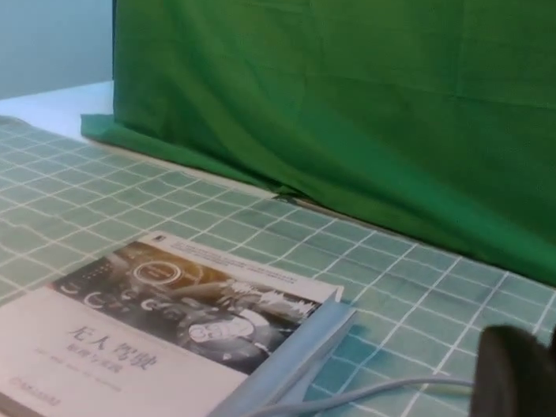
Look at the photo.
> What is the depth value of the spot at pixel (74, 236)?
73.5 cm
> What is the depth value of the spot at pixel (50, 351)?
47.7 cm
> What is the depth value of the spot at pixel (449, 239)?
74.1 cm
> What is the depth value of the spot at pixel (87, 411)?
42.5 cm
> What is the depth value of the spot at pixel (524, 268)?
70.0 cm
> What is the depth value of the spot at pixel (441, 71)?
70.0 cm
